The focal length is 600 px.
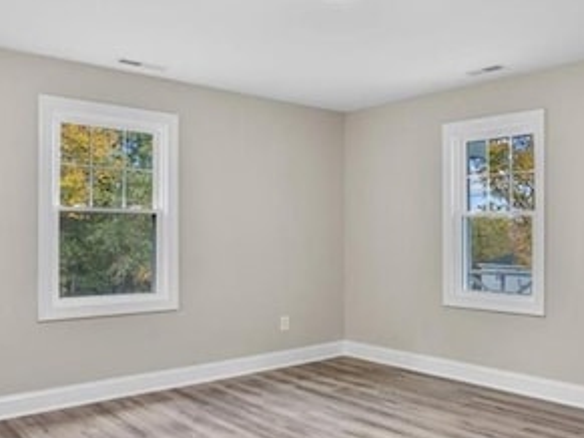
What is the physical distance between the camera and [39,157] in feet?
15.1

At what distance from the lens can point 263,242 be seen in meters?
5.65

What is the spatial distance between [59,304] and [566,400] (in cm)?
372

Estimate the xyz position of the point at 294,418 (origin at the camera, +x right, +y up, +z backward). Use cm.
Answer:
(3, -134, -408)

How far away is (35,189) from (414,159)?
3005 mm

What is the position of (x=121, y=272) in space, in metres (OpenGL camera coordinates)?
(-1.27, -0.42, -4.98)

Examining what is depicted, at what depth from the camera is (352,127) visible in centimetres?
612

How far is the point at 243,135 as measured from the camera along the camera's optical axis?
5554 mm

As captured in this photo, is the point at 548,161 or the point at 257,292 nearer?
the point at 548,161

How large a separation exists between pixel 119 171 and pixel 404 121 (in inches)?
97.4

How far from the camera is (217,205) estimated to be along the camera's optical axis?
17.7ft

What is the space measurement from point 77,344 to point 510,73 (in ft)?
12.6

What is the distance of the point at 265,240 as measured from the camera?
566 centimetres

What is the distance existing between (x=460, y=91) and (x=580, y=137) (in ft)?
4.06

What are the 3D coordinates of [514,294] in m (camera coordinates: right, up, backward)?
(1.79, -0.61, -4.59)

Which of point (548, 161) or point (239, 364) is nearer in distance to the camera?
point (548, 161)

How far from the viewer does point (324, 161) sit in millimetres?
6060

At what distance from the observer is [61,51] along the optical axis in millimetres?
4491

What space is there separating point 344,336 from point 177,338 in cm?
177

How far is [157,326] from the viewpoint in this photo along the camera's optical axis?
506 cm

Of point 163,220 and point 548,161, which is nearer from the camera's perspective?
point 548,161
